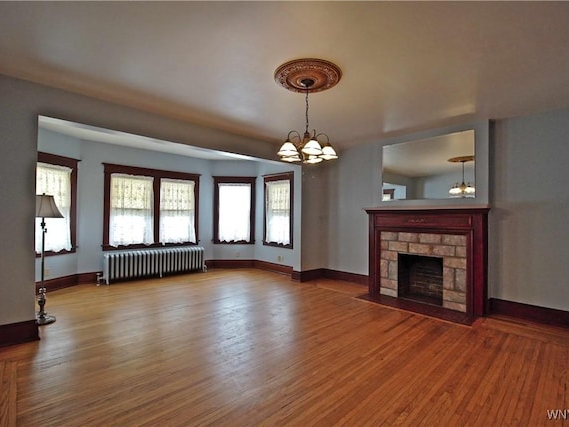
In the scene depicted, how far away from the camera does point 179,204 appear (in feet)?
22.5

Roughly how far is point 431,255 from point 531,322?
141cm

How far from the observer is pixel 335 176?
6296 millimetres

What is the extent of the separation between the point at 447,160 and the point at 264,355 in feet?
12.7

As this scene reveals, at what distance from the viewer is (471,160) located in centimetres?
432

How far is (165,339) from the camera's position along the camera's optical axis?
10.5 ft

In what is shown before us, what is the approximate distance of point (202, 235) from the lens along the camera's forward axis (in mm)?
7244

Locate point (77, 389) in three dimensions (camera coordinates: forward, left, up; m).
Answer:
(2.29, 1.57, -1.34)

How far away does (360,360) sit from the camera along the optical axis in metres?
2.76

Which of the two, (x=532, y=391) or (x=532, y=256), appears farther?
(x=532, y=256)

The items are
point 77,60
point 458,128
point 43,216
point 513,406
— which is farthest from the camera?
point 458,128

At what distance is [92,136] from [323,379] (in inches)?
217

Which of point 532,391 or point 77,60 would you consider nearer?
point 532,391

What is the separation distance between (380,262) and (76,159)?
5722mm

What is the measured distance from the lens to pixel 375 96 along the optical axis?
3.43 metres

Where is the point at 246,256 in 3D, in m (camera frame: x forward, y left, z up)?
(7.45, 0.94, -1.07)

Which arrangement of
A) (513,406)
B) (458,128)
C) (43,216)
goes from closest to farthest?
1. (513,406)
2. (43,216)
3. (458,128)

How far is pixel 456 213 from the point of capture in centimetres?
426

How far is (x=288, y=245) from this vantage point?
6.62m

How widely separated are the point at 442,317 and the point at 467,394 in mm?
1848

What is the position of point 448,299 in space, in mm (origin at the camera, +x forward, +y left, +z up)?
(4346, -2391, -1254)

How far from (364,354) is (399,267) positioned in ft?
7.84

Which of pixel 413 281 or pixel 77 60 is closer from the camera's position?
pixel 77 60
